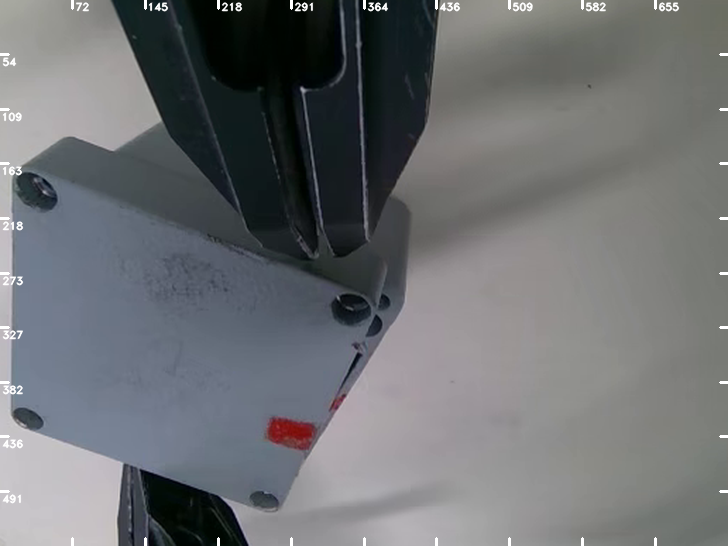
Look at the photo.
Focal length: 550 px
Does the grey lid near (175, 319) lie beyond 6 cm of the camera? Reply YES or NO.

YES

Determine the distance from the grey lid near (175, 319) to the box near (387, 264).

4.3 cm

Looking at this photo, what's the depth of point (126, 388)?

12.2 cm

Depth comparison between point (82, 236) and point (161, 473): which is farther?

point (161, 473)

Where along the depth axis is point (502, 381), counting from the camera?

17.7 cm

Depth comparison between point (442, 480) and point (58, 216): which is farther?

point (442, 480)

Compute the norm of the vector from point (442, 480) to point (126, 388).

12.9 cm

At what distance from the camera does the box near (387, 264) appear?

11.3 cm

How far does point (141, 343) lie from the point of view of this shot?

11.2 cm

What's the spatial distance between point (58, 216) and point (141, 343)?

3.0 cm

